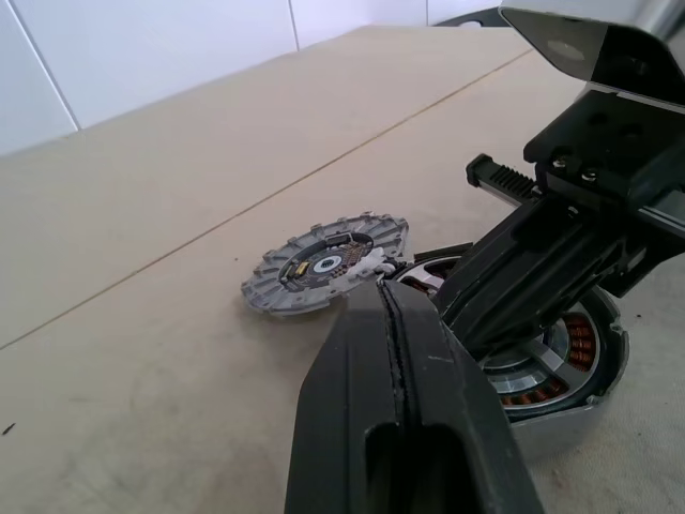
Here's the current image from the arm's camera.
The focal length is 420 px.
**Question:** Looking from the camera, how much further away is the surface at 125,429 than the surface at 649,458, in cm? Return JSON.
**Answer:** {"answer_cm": 4.3}

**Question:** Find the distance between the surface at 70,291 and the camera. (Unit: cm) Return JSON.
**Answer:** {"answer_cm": 26.5}

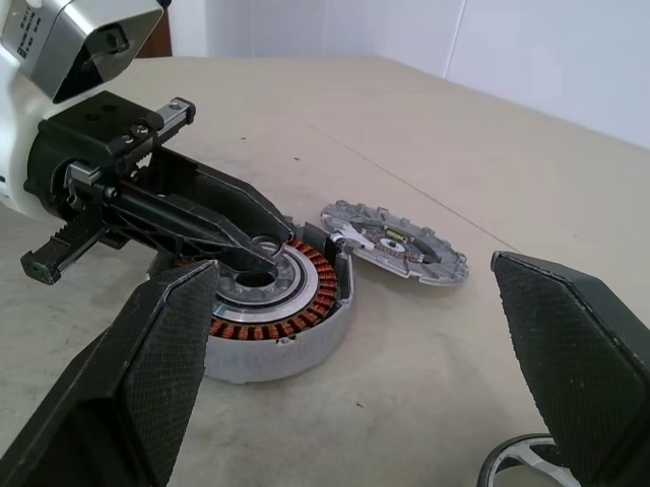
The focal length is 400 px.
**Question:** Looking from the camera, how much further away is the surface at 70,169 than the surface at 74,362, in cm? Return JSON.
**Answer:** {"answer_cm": 8.6}

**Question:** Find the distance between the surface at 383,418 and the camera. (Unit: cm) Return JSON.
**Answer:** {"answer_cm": 15.3}

